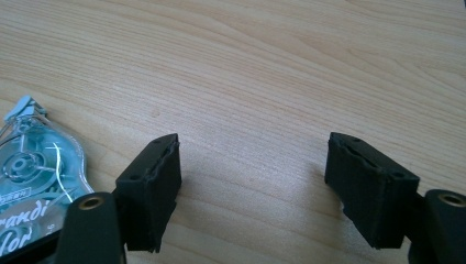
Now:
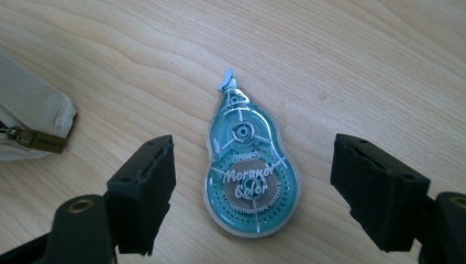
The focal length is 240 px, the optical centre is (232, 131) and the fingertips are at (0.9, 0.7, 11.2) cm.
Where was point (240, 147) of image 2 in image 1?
[13, 187]
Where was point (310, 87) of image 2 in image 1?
[142, 106]
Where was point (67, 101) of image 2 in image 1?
out of view
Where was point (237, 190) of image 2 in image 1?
out of view
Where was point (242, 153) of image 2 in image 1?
[8, 193]
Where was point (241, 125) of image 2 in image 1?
[18, 157]
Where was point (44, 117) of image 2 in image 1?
out of view
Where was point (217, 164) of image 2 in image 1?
out of view
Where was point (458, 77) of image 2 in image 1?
[304, 73]
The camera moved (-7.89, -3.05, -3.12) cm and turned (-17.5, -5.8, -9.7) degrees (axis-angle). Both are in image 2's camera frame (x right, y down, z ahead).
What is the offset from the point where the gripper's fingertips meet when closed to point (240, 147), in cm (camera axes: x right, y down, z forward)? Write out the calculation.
Match in image 1: (13, 187)
Lens distortion: small
Corrected for the turn = (13, 187) rotated by (17.5, 5.8, 9.7) degrees = (54, 79)
Shift in x = 54 - 240 = -186 px
Pixels from centre = 54 - 232 = -178 px
Depth = (focal length * move right - pixels from centre * move ahead) / shift = (240 * (-7.89) - (-178) * (-3.12)) / (-186) = (-1893.6 - 555.36) / (-186) = -2448.96 / (-186) = 13.2 cm
Right of the camera = (x - centre x) * depth / focal length = (240 - 232) * 13.2 / 240 = 0.4 cm
Down from the camera = (y - centre y) * depth / focal length = (147 - 131) * 13.2 / 240 = 0.9 cm
From the fingertips = (right, down, depth) - fingertips = (0.4, 0.9, 13.2) - (0.9, 0.7, 11.2) = (-0.5, 0.2, 2.0) cm
Is that point where the fingertips would close? no
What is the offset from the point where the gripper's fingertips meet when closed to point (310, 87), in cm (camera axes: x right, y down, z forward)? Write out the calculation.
Match in image 1: (142, 106)
Lens distortion: small
Corrected for the turn = (142, 106) rotated by (17.5, 5.8, 9.7) degrees = (174, 15)
Shift in x = 174 - 310 = -136 px
Pixels from centre = 174 - 232 = -58 px
Depth = (focal length * move right - pixels from centre * move ahead) / shift = (240 * (-7.89) - (-58) * (-3.12)) / (-136) = (-1893.6 - 180.96) / (-136) = -2074.56 / (-136) = 15.3 cm
Right of the camera = (x - centre x) * depth / focal length = (310 - 232) * 15.3 / 240 = 5.0 cm
Down from the camera = (y - centre y) * depth / focal length = (87 - 131) * 15.3 / 240 = -2.8 cm
From the fingertips = (right, down, depth) - fingertips = (5.0, -2.8, 15.3) - (0.9, 0.7, 11.2) = (4.1, -3.5, 4.1) cm
Is that point where the fingertips would close? no
